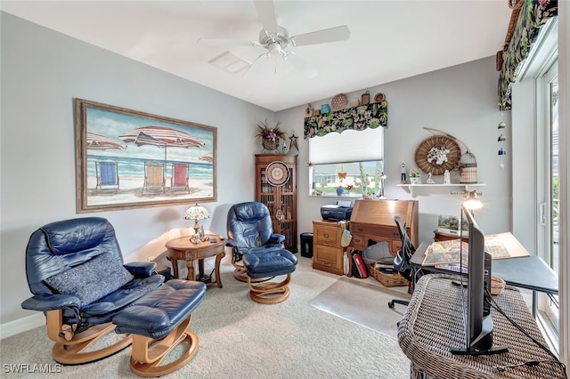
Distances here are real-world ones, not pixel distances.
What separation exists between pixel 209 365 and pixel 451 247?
6.72 feet

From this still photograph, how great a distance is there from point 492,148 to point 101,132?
448 centimetres

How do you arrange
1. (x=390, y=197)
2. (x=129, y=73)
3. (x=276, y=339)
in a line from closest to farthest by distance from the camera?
1. (x=276, y=339)
2. (x=129, y=73)
3. (x=390, y=197)

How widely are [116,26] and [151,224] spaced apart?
214cm

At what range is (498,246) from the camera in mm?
1825

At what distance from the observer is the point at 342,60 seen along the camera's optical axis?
2.72 meters

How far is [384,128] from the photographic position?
11.4ft

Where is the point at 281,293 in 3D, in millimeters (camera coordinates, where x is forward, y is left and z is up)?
(2762, 37, -1247)

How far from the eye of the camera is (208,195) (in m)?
3.56

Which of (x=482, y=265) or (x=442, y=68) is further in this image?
(x=442, y=68)

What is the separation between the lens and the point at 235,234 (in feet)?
10.5

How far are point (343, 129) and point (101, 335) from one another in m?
3.83

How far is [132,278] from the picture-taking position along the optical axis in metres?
2.21

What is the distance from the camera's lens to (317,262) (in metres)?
3.54

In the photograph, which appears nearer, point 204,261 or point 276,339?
point 276,339

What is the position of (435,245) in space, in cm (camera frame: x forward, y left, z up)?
(190, -124, -47)

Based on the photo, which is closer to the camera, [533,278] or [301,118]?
[533,278]

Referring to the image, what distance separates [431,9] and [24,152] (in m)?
3.81

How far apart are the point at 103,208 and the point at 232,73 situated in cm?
225

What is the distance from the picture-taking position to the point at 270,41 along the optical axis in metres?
2.00

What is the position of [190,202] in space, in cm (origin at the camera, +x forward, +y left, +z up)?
(333, 138, -19)

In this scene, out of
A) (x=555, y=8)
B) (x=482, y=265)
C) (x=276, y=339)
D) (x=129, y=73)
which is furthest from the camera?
(x=129, y=73)

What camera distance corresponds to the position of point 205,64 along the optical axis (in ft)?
9.36
